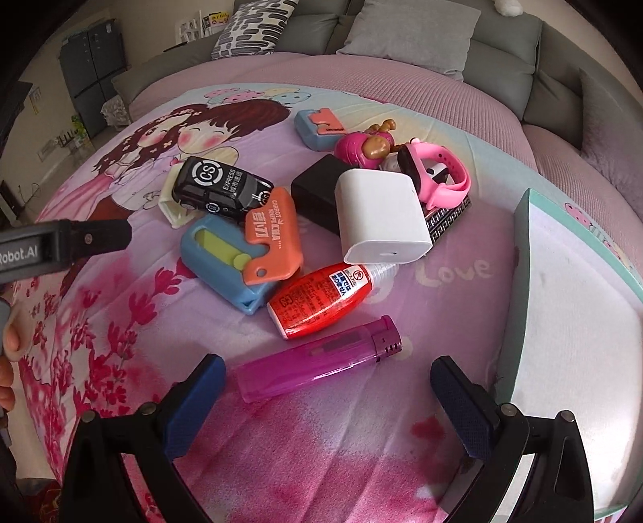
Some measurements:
When the car at pixel (215,188) is dragged toward the photo's centre, which side of it trails, left or right?
Left
Which side of the car at pixel (215,188) do I nudge, left or right, so it ends up farther from the middle of the image?
Right
